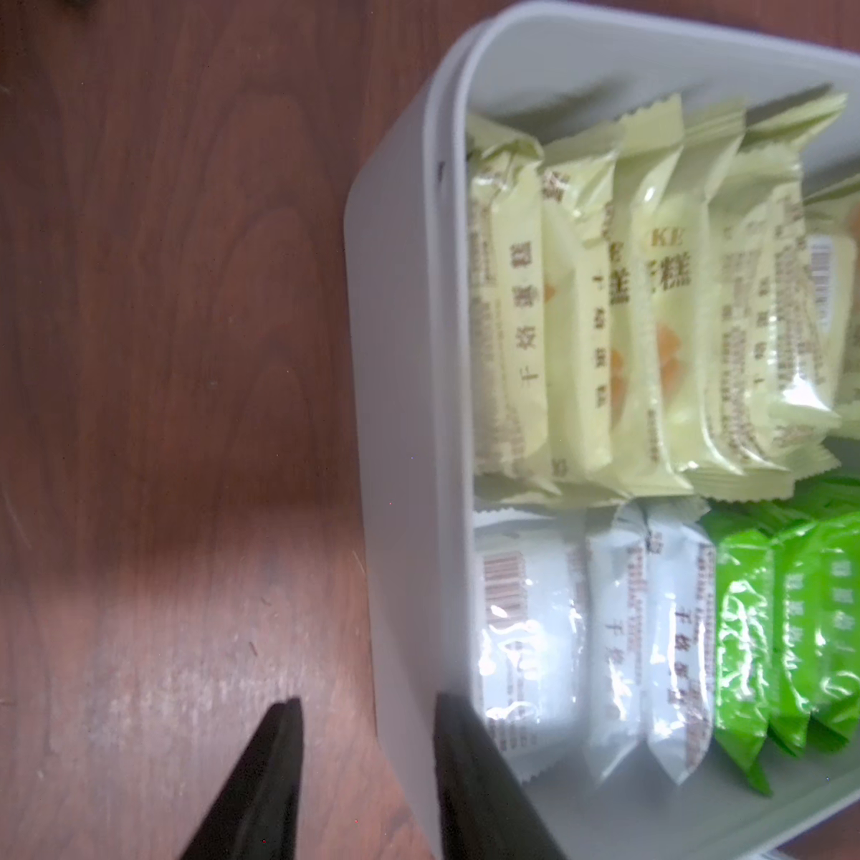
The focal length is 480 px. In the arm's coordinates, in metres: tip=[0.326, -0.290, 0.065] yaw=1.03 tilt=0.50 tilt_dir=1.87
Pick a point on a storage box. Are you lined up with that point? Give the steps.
Storage box: at (552, 67)
Spot straight below the gripper: (317, 603)
Gap right in the image ≈ 0.040 m
Gap up in the image ≈ 0.120 m
Image right, in the arm's axes = (cos(yaw), sin(yaw)) = (cos(1.03), sin(1.03)) = (0.515, 0.857)
Image up, in the arm's axes = (-sin(yaw), cos(yaw)) = (-0.857, 0.515)
Move = gap right × image right + gap up × image up = 0.040 × (0.515, 0.857) + 0.120 × (-0.857, 0.515) = (-0.082, 0.096) m
New position = tip + move = (0.326, -0.290) + (-0.082, 0.096) = (0.244, -0.194) m
Length of the move = √((-0.082)² + 0.096²) = 0.126 m
Lined up (within 0.02 m)? 0.126 ≥ 0.02, so no
